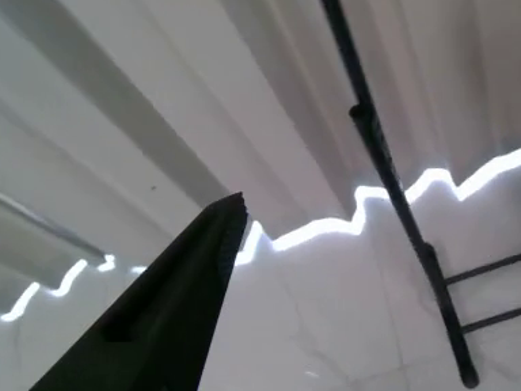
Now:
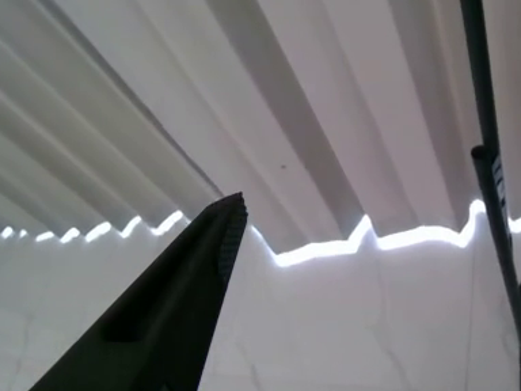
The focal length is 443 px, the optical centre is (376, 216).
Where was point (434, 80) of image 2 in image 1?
[290, 70]
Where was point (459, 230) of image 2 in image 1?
[349, 218]
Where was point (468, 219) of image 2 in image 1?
[356, 206]
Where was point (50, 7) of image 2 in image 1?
out of view
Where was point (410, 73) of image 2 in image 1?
[265, 66]
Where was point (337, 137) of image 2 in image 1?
[204, 151]
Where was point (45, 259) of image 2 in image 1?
out of view
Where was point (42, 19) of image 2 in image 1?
out of view
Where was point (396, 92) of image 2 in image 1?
[256, 89]
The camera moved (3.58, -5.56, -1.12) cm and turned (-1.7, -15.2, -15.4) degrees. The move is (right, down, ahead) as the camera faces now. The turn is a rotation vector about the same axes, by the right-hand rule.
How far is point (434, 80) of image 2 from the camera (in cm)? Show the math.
In image 1: (290, 70)
Lens distortion: small
With the camera's turn undone = (290, 70) rotated by (1.7, 15.2, 15.4) degrees = (451, 54)
Shift in y = 54 - 80 = -26 px
Pixels from centre = 54 - 216 = -162 px
Depth = (focal length · move down - pixels from centre · move ahead) / shift = (443 · (-5.56) - (-162) · (-1.12)) / (-26) = (-2463.08 - 181.44) / (-26) = -2644.52 / (-26) = 101.7 cm
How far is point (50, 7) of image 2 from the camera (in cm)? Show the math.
In image 1: out of view, so can't triangulate
Depth ≈ 106.4 cm
